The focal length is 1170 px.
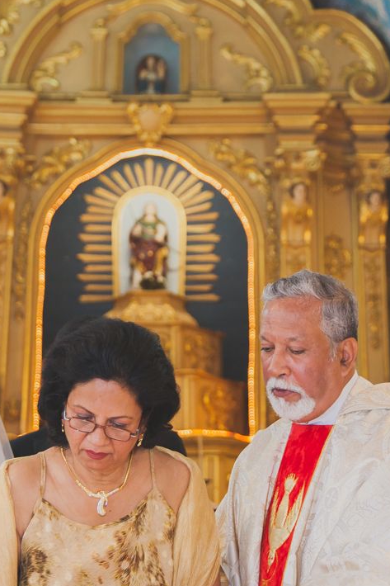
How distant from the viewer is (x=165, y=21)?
38.1 feet

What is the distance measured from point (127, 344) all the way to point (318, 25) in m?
9.28

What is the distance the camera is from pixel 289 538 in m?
3.11

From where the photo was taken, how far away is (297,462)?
3.28 m

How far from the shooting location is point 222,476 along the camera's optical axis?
9999mm

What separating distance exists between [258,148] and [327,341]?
327 inches

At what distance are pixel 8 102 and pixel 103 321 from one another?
844 centimetres

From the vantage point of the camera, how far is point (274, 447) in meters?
3.38

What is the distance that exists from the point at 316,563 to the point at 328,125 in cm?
898

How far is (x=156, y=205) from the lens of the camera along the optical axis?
11231mm

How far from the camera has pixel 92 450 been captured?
276 centimetres

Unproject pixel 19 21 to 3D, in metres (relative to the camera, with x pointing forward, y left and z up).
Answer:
(11.57, 1.77, 2.73)

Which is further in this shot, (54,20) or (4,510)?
(54,20)

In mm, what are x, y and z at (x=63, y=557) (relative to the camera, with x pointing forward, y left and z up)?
(2774, 309, -621)

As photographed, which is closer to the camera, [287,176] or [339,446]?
[339,446]

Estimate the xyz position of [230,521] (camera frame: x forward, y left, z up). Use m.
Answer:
(3.35, -0.10, -0.64)

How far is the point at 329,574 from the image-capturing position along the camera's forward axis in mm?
2509

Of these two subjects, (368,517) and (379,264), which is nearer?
(368,517)

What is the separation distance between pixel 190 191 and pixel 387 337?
2.32m

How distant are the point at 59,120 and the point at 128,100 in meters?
0.70

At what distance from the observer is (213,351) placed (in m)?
10.7
